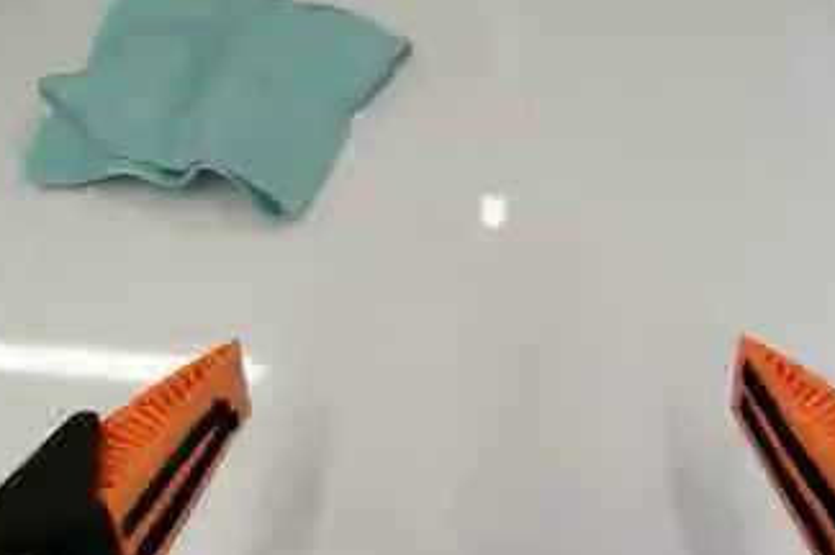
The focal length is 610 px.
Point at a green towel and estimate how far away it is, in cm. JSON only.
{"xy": [242, 86], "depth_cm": 38.4}
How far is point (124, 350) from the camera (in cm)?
29.1
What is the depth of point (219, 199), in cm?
35.5
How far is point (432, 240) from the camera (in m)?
0.338
